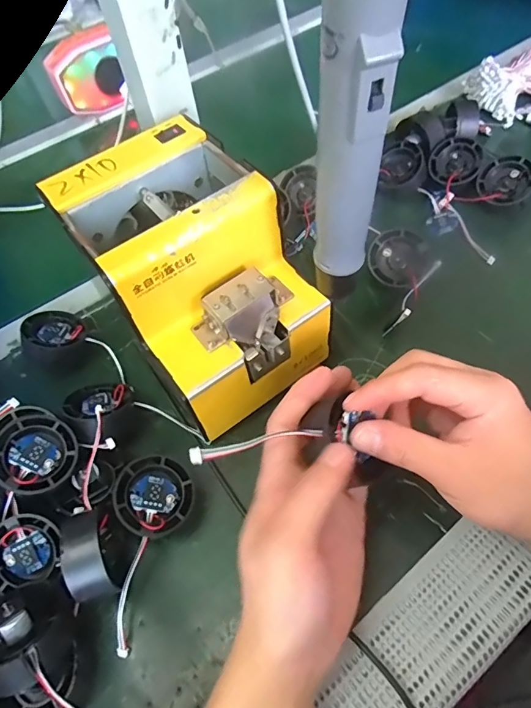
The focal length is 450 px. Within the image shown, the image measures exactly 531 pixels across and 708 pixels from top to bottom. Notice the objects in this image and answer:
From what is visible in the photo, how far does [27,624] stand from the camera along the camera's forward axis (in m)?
0.254

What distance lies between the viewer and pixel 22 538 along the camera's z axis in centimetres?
29.3

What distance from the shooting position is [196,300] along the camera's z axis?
0.314 m

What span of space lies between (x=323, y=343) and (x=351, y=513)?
0.461 ft

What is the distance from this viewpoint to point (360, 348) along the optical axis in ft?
1.273

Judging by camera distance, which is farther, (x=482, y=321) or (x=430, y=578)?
(x=482, y=321)

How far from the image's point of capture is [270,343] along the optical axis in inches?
12.30

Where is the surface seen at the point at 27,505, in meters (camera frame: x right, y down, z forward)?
(-0.163, 0.104, 0.307)

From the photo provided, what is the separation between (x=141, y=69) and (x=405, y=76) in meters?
0.673

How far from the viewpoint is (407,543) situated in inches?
11.62

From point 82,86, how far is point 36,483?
0.574m

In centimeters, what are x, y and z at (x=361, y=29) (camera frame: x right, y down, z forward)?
(3.7, -12.5, 17.2)

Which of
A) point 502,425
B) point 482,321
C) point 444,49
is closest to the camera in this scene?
point 502,425

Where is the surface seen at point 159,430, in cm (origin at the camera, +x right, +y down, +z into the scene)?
(-8.8, 6.3, 37.1)

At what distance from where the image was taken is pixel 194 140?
331 millimetres

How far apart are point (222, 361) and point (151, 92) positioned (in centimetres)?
22.5

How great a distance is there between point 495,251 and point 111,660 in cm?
45.3

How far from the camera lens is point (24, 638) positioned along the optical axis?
255 mm

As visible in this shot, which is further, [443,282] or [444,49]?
[444,49]

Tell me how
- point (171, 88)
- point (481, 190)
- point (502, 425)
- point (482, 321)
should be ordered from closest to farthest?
1. point (502, 425)
2. point (171, 88)
3. point (482, 321)
4. point (481, 190)

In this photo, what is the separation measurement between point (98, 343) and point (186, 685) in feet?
0.872

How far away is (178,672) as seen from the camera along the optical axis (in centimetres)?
26.7

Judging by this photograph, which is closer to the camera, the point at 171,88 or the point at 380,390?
the point at 380,390
